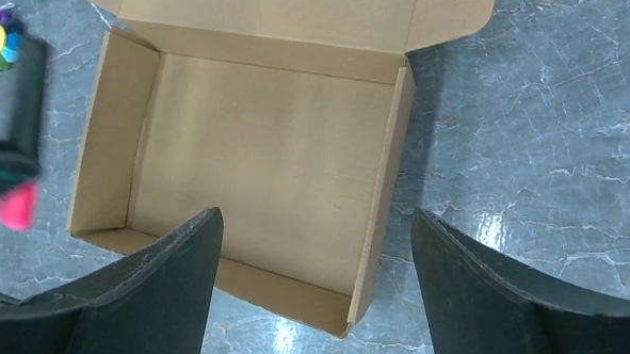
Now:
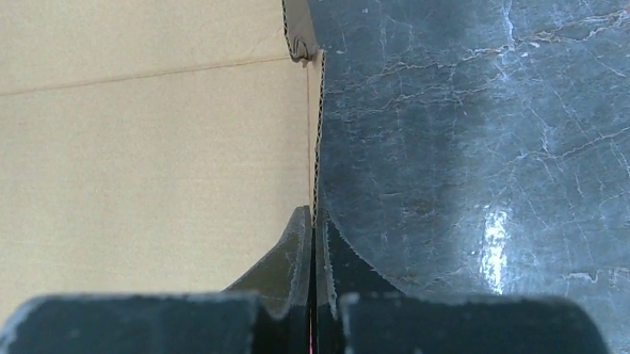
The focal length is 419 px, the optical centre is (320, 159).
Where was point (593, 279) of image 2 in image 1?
[570, 173]
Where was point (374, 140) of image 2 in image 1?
[418, 72]
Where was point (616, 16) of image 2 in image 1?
out of view
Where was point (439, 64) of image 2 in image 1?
hidden
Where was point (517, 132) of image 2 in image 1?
[523, 69]
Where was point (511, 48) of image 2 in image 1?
[522, 9]
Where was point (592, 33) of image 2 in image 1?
[580, 1]
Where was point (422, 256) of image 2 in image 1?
[448, 157]
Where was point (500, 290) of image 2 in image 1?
[504, 181]
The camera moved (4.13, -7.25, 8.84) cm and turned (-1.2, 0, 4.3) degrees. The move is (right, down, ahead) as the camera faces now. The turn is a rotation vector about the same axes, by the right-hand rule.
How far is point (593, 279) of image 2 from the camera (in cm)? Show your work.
In image 1: (570, 173)
Lens distortion: small
Without the rotation = (570, 173) rotated by (1.2, 0, -4.3) degrees = (570, 145)
Disparity in y = 145 - 279 = -134 px
Pixels from centre = 145 - 159 = -14 px
Depth = (focal length × move down - pixels from centre × move ahead) / disparity = (419 × (-7.25) - (-14) × 8.84) / (-134) = (-3037.75 - (-123.76)) / (-134) = -2913.99 / (-134) = 21.7 cm
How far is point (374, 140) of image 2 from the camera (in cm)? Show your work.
In image 1: (418, 72)
Lens distortion: small
Without the rotation = (418, 72) rotated by (1.2, 0, -4.3) degrees = (411, 56)
Disparity in y = 56 - 140 = -84 px
Pixels from centre = 56 - 159 = -103 px
Depth = (focal length × move down - pixels from centre × move ahead) / disparity = (419 × (-7.25) - (-103) × 8.84) / (-84) = (-3037.75 - (-910.52)) / (-84) = -2127.23 / (-84) = 25.3 cm
